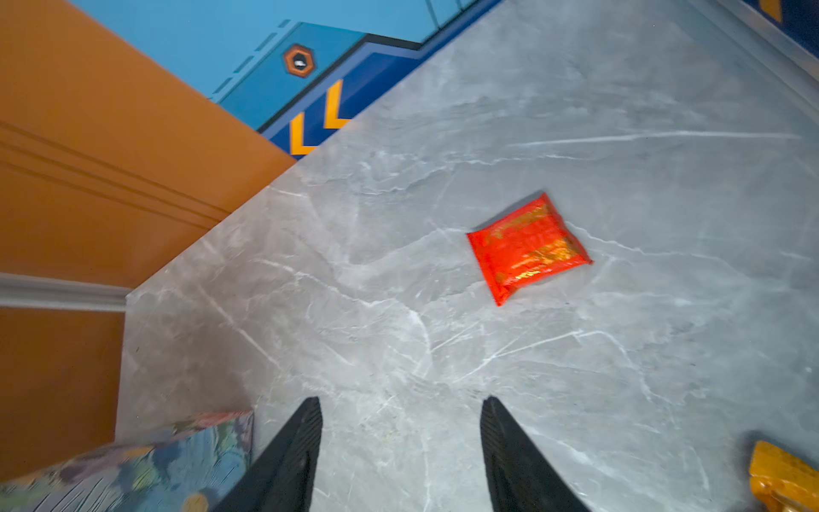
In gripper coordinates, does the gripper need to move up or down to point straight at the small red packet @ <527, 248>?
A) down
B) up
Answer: A
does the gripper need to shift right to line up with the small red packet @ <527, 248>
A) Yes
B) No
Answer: A
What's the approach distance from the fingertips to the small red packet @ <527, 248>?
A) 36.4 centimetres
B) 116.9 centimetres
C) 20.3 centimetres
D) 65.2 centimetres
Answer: C
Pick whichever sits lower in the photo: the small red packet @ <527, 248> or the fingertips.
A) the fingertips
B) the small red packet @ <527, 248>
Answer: A
